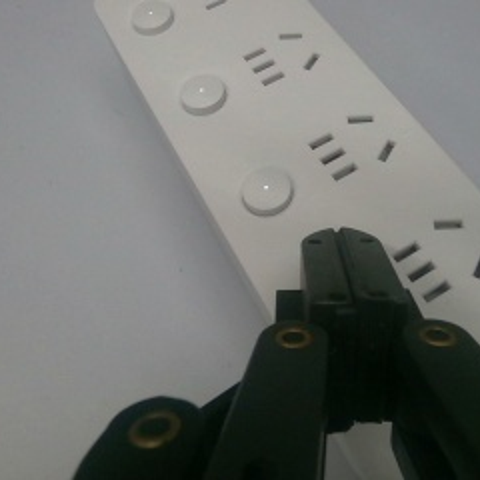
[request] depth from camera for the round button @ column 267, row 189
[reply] The camera is 12.5 cm from the round button @ column 267, row 189.
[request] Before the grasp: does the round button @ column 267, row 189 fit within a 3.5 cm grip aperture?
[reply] yes
